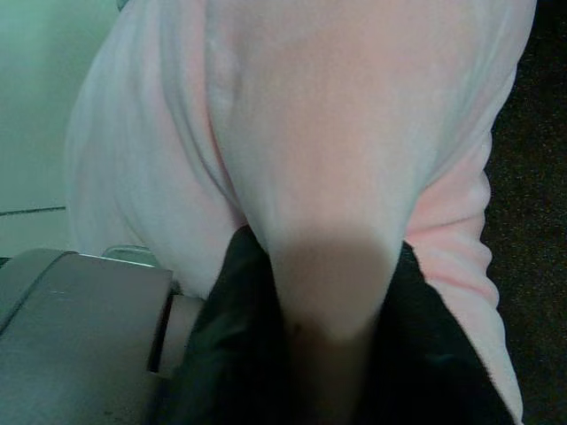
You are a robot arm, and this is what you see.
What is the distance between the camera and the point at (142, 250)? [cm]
It's roughly 13.5 centimeters from the lens.

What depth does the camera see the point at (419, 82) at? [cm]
Close to 6.2 centimeters.

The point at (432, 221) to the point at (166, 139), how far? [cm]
My estimate is 8.8 centimeters.

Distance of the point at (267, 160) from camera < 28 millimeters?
No.

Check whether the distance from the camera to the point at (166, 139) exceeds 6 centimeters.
Yes.

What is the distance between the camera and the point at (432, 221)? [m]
I'd estimate 0.118 meters.

